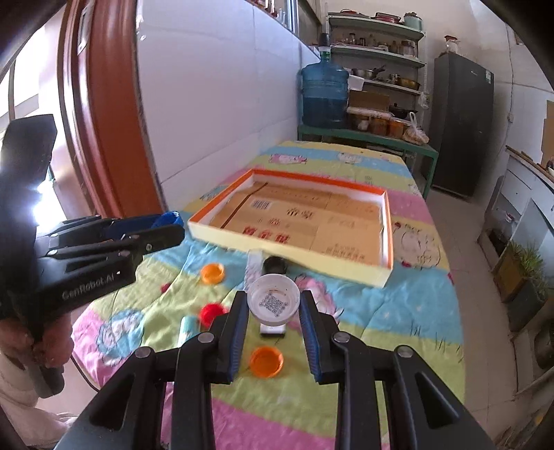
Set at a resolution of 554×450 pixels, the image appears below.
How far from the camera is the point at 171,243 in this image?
15.7 centimetres

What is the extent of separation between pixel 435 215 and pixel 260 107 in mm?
1502

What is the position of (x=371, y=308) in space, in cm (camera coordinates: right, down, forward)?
(11.4, 7.9, 22.6)

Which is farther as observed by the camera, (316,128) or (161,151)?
(316,128)

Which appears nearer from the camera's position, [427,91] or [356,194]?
[356,194]

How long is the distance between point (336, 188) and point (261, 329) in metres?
0.332

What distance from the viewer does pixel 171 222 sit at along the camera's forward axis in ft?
0.566

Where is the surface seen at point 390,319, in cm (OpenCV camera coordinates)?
(13.5, 9.1, 21.1)

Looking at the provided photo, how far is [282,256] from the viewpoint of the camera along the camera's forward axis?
0.279 metres

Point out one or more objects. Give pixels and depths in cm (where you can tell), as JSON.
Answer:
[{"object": "cartoon-print bedspread", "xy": [398, 312], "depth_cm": 21.8}, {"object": "red cap", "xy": [211, 312]}, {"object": "white box", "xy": [274, 331]}, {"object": "white bottle cap", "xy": [274, 300], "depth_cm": 12.2}]

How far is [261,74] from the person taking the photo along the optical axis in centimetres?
56.0

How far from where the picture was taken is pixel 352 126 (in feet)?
3.396

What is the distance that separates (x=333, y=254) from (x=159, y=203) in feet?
1.042

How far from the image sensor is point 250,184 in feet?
1.556

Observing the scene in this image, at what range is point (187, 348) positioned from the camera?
65 millimetres

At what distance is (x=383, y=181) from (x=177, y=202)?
1.666 feet

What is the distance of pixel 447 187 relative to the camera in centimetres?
160.3

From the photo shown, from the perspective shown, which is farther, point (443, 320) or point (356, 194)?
point (356, 194)
